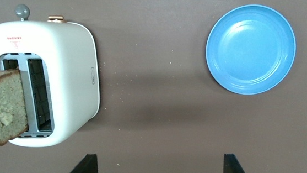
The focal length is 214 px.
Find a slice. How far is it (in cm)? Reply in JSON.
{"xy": [11, 105], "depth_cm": 34.1}
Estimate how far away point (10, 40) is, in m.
0.340
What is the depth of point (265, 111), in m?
0.522
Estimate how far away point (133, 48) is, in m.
0.501
